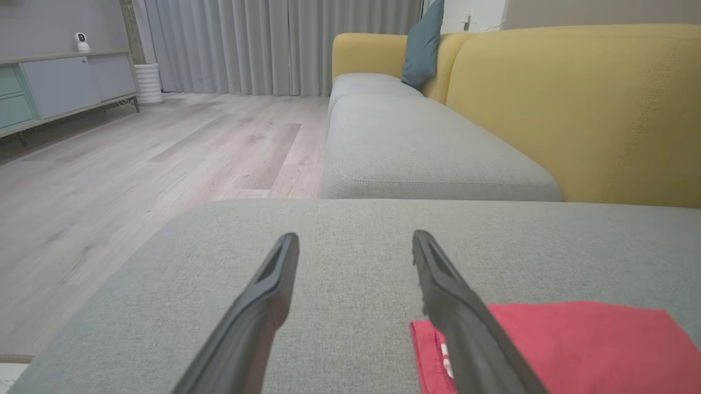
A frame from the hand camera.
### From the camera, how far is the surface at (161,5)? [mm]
3212mm

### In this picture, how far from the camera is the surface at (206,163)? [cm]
158.7cm

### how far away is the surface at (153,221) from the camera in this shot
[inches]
42.4in

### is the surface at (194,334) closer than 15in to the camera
yes

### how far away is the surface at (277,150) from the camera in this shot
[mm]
1801mm

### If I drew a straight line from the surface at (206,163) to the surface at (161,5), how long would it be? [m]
2.811m

